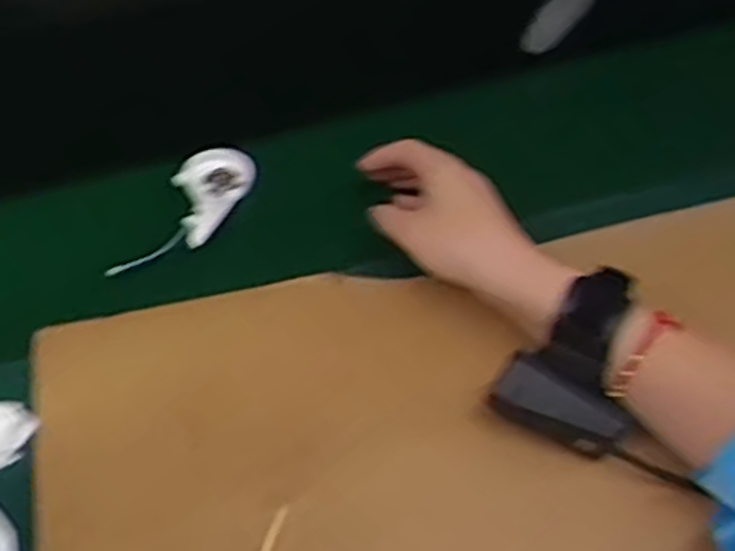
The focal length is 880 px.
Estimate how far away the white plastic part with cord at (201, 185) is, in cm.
60.0
